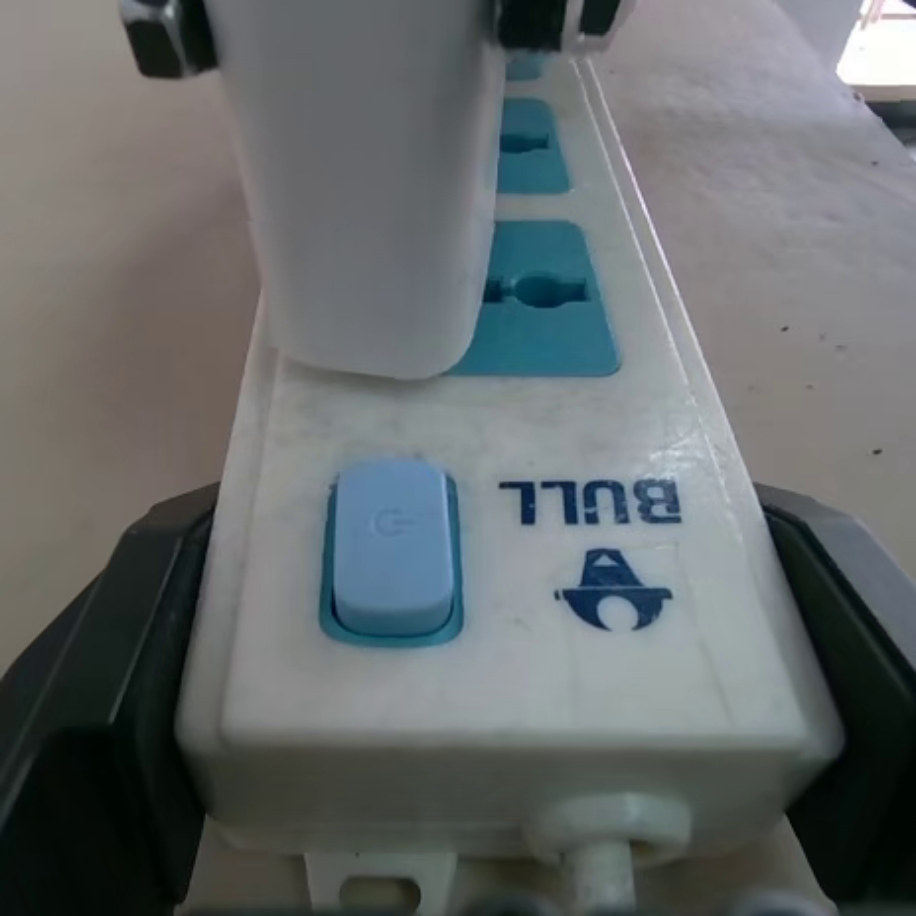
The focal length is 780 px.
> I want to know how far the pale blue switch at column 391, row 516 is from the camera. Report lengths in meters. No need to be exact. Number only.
0.08
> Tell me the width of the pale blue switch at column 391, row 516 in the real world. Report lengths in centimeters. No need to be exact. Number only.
1
